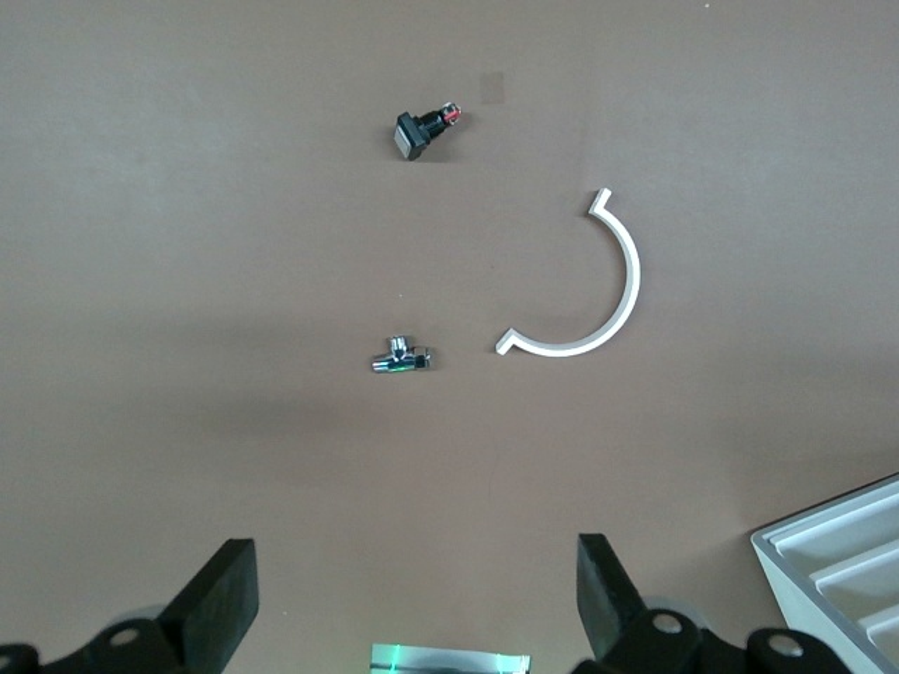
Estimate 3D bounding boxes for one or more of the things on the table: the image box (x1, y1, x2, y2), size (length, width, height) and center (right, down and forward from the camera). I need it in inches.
metal tee pipe fitting: [372, 336, 431, 372]; [2.4, 1.3, 0.7]; [-2.0, 0.7, 22.7] in

